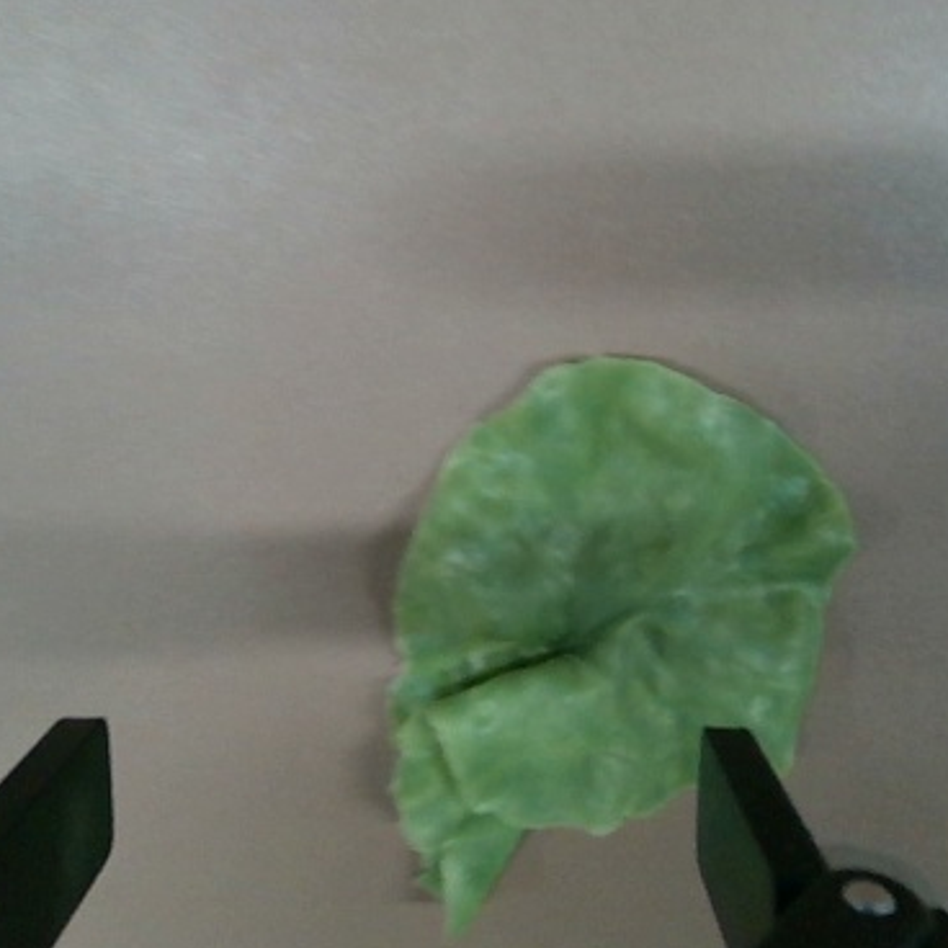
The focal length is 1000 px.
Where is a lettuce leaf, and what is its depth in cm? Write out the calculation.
Pixel: (624, 555)
Opposite edges: (393, 706), (833, 486)
Span in the image = √((833 - 393)² + (706 - 486)²) = 492 px
Physical span ≈ 12.0 cm
Distance = focal length × physical span / span in the image = 1000 × 12.0 / 492 = 24.4 cm
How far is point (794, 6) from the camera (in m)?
0.216
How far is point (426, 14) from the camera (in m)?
0.216
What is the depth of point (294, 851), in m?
0.262
